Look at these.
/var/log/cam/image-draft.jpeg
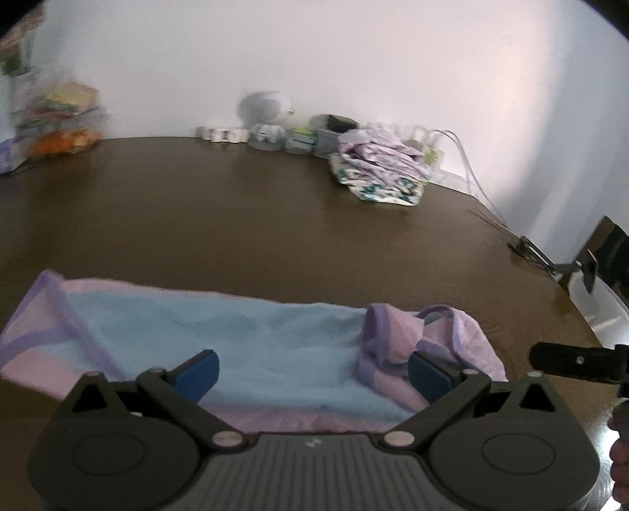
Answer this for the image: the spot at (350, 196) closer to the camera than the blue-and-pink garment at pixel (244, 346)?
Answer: no
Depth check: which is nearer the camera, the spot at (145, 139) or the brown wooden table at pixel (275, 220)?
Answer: the brown wooden table at pixel (275, 220)
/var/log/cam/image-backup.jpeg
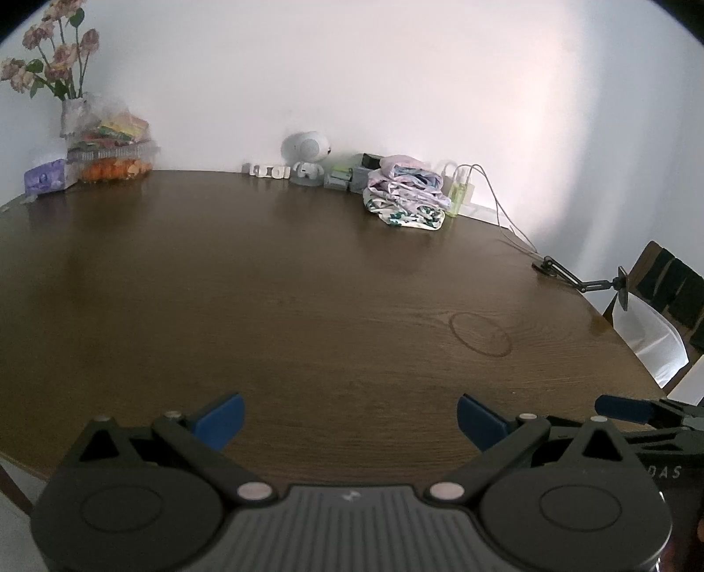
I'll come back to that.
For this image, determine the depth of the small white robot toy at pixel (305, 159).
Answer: roughly 0.718 m
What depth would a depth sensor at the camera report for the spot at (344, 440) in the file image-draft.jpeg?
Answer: roughly 0.061 m
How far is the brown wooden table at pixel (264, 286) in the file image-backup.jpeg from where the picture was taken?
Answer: roughly 0.343 m
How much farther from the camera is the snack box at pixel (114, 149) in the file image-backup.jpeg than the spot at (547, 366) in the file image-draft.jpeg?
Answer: 0.386 m
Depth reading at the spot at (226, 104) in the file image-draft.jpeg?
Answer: roughly 0.563 m
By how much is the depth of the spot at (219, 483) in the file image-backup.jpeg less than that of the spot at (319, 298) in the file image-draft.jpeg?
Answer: 0.197 m
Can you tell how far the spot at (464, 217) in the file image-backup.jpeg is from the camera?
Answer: roughly 0.788 m
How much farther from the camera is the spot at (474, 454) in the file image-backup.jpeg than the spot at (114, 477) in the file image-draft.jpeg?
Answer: 0.176 m
